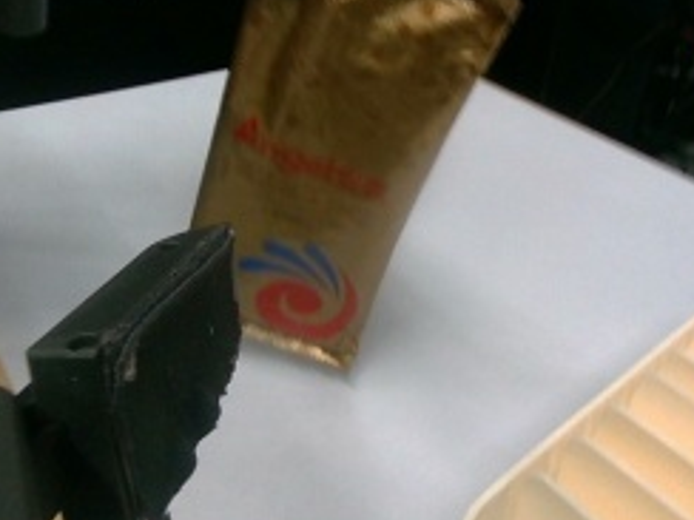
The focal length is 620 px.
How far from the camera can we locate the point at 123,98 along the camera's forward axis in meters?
0.591

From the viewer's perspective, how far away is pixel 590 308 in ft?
1.208

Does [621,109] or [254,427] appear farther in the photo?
[621,109]

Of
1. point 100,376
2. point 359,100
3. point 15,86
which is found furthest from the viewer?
point 15,86

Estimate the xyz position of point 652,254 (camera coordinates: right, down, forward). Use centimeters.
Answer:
(21.5, -0.4, 41.3)

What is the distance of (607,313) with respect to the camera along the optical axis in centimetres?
36.5

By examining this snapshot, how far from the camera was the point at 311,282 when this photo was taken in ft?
0.885

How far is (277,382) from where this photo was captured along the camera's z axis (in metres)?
0.324

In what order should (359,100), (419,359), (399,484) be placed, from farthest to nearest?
(419,359) > (399,484) > (359,100)

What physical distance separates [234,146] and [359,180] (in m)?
0.052

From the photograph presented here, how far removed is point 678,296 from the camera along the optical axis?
1.235ft

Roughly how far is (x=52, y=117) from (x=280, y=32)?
404 mm

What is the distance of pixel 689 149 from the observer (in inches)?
73.53

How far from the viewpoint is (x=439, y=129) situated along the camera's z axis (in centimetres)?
22.2

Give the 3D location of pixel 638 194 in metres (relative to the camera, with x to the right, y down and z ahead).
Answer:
(0.237, -0.053, 0.477)

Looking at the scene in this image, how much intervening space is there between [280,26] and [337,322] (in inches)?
5.06

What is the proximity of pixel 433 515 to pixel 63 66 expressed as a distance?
111.8 cm

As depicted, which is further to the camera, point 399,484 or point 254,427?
point 254,427

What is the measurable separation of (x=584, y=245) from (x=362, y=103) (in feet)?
0.855

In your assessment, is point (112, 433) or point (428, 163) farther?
point (428, 163)

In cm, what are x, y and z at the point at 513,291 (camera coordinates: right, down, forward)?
(10.5, 2.0, 38.1)

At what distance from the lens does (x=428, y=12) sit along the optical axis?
20.1cm

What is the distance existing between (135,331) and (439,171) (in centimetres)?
44.6
